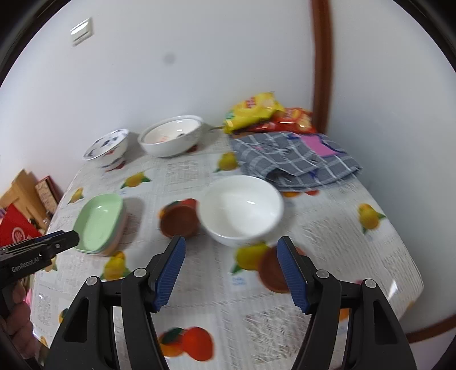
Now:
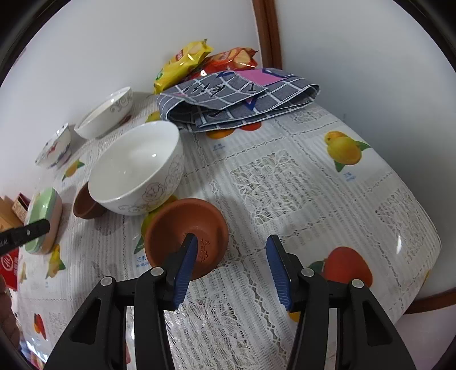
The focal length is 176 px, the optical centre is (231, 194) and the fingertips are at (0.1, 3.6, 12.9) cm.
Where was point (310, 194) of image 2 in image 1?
[347, 247]
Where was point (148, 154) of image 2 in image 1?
[244, 199]
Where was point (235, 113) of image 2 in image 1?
[303, 179]
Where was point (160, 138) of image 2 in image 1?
[258, 192]
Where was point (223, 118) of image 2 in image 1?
[294, 182]
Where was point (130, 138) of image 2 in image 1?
[231, 183]
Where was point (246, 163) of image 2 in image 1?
[310, 221]
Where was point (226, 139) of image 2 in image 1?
[295, 199]
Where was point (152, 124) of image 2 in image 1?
[251, 178]
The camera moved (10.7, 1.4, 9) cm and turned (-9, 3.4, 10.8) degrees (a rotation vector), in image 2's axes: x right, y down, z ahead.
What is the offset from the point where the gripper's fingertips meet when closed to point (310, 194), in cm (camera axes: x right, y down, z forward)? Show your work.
In image 1: (347, 247)
Lens distortion: too large to triangulate
Depth ≈ 16.9 cm
Right of the camera ≈ 8.2 cm
Down from the camera ≈ 0.1 cm
Offset = (right, down, depth) - fingertips = (8.2, 0.1, 16.9) - (0.1, 3.6, 12.9) = (8.1, -3.5, 4.0) cm
Between the fingers? no
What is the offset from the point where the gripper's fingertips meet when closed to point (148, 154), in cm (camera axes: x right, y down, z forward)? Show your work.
In image 1: (244, 199)
Lens distortion: too large to triangulate
Depth ≈ 20.9 cm
Right of the camera ≈ -11.0 cm
Down from the camera ≈ -5.3 cm
Offset = (right, down, depth) - fingertips = (-11.0, -5.3, 20.9) - (0.1, 3.6, 12.9) = (-11.1, -8.9, 8.0) cm
Between the fingers? no
